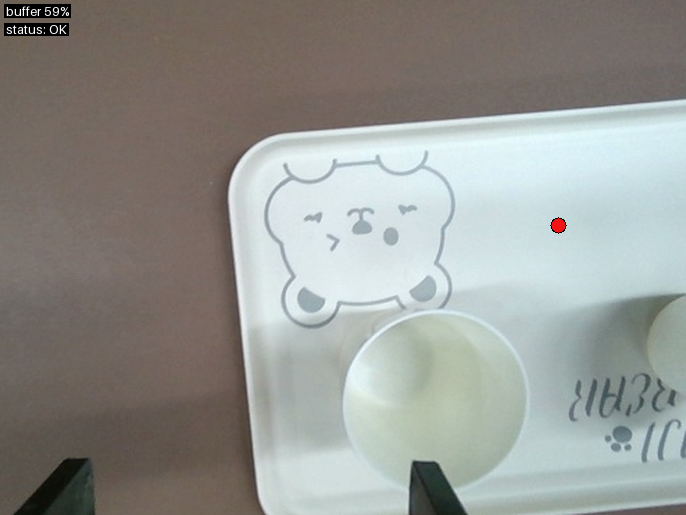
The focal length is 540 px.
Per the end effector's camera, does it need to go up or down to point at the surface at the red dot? Up, as the camera sees it.
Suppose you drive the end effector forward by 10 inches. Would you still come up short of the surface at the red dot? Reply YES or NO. NO
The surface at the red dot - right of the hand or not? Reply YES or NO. YES
